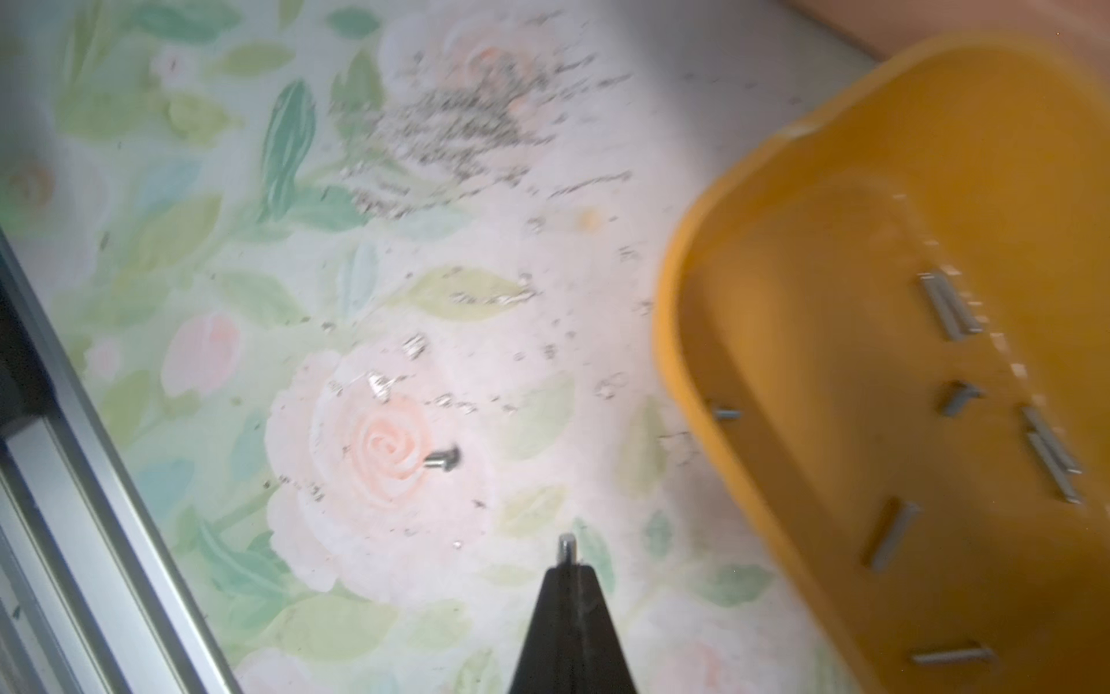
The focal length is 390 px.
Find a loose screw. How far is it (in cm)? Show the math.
Position in the image: (444, 460)
Edges: (421, 466), (461, 455)
Span in the image = √((461 - 421)² + (466 - 455)²) = 41 px
Actual span ≈ 1.9 cm
Depth = focal length · actual span / span in the image = 390 · 1.9 / 41 = 18.1 cm
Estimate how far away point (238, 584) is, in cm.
18.0
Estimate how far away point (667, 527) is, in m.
0.181
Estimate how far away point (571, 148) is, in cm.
18.9
